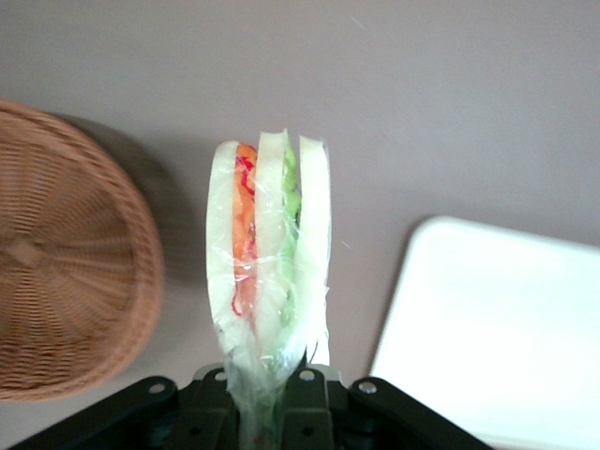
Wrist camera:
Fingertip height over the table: 226 mm.
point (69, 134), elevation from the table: 54 mm.
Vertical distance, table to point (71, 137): 53 mm.
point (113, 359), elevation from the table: 49 mm.
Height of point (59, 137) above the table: 54 mm.
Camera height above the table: 372 mm.
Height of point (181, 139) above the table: 0 mm.
